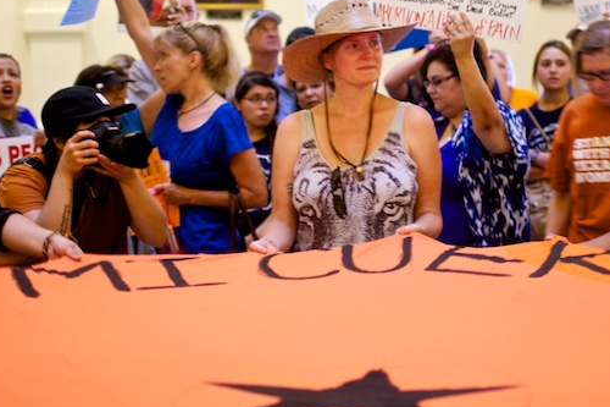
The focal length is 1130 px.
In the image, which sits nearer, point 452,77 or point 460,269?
point 460,269

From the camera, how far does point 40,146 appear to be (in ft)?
15.9

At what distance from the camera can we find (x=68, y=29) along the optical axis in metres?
8.87

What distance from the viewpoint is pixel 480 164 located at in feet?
12.0

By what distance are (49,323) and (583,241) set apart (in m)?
2.05

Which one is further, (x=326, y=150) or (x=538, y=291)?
(x=326, y=150)

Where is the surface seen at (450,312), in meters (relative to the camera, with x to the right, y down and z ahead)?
(0.30, 0.22, 2.29)

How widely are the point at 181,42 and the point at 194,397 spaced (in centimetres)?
266

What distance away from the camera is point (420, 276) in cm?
270

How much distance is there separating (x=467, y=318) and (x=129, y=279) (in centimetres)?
96

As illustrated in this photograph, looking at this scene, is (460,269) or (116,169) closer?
(460,269)

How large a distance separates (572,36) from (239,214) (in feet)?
5.85

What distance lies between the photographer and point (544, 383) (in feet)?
5.61

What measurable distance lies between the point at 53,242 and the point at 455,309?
4.08ft

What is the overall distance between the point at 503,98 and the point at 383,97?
2.00 m

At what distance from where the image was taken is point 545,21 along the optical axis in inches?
370

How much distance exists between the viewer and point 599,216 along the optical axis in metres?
3.74

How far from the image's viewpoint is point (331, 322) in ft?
7.36

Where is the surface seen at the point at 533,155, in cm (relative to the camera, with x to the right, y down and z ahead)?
(100, -21, 488)

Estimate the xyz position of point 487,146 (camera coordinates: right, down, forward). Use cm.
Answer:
(59, -18, 360)

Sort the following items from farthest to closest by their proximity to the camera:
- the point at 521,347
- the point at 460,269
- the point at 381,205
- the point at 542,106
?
the point at 542,106 → the point at 381,205 → the point at 460,269 → the point at 521,347

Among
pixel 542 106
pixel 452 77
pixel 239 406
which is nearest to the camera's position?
pixel 239 406

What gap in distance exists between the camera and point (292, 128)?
3560 mm
